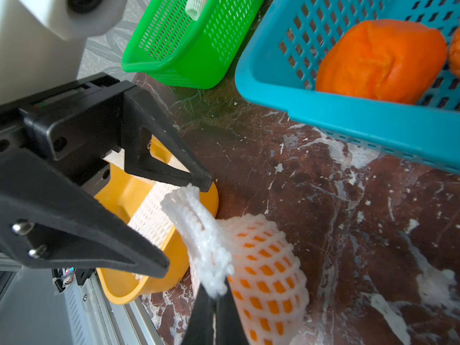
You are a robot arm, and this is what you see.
Which way should the gripper move sideways to back away from the bright orange located at [384, 62], left or right, from the camera's view?
(1) left
(2) right
-> (1)
Is the bright orange located at [384, 62] closer to the left or right edge of the photo?
(1) right
(2) left
-> (1)
Where should a robot be, left or right of the blue basket located at [445, 139], to push it away from the side edge of the picture it's nearest?
(1) right
(2) left
-> (1)
